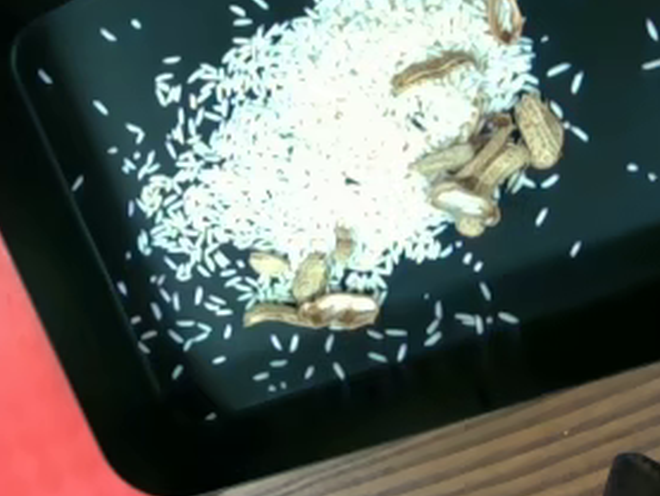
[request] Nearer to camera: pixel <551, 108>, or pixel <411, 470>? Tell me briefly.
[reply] Pixel <551, 108> is closer to the camera.
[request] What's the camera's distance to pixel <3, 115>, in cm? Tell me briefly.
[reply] Close to 26.3 cm.
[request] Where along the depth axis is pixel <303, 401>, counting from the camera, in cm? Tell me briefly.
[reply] 29.1 cm.
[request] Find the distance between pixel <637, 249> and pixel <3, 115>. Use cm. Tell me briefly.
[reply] approx 22.1 cm
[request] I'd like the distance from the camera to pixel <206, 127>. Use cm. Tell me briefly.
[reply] Roughly 27.1 cm from the viewpoint.
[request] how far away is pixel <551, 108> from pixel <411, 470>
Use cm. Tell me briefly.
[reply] It comes to 14.0 cm.
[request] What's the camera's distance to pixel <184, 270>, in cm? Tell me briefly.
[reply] About 28.5 cm.
